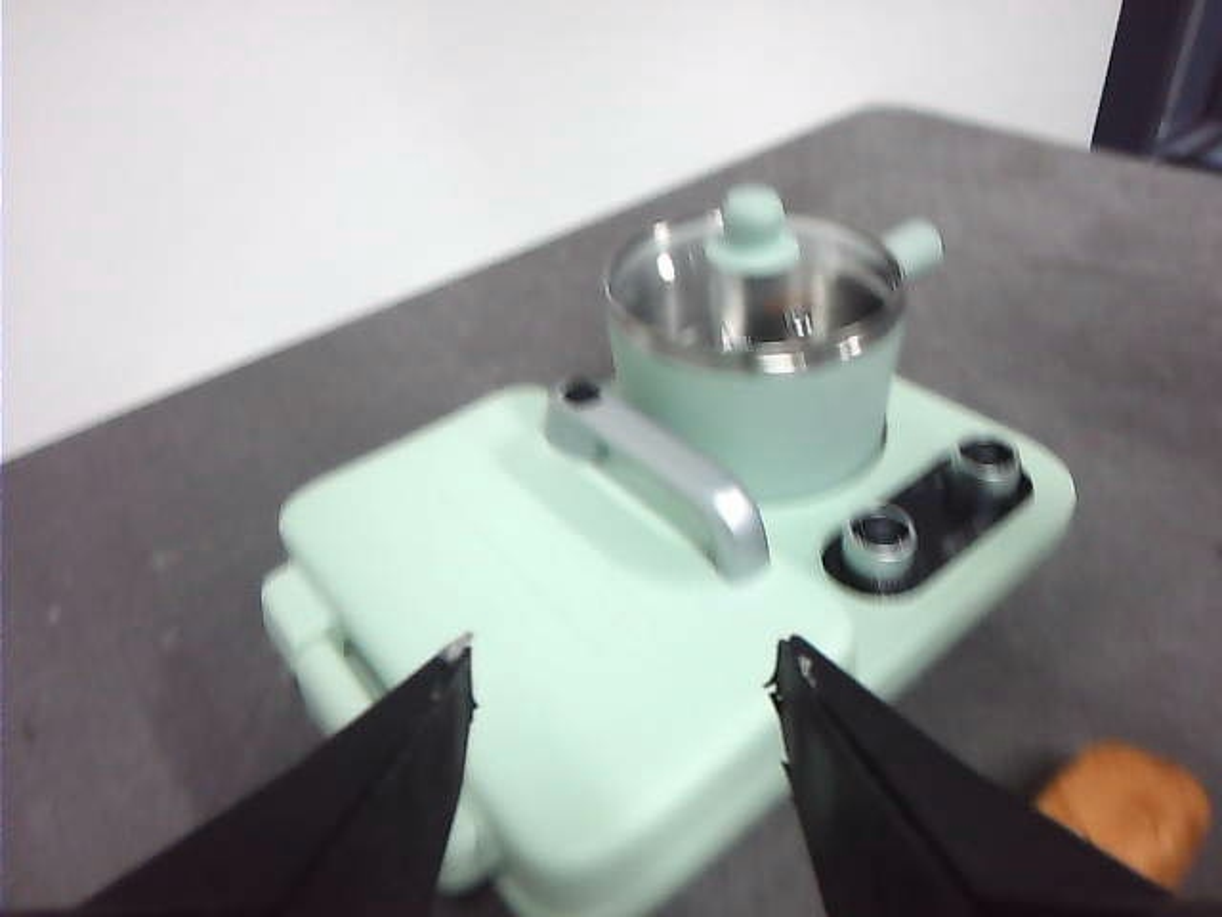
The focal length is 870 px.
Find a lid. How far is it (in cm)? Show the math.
Pixel: (753, 287)
Opposite edges: (608, 278), (902, 278)
Size in pixels = 902 - 608 = 294 px
Physical size ~ 15.5 cm
Depth = focal length * physical size / size in pixels = 870 * 15.5 / 294 = 45.9 cm
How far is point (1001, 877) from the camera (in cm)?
6.8
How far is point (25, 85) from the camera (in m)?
0.557
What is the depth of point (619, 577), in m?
0.378
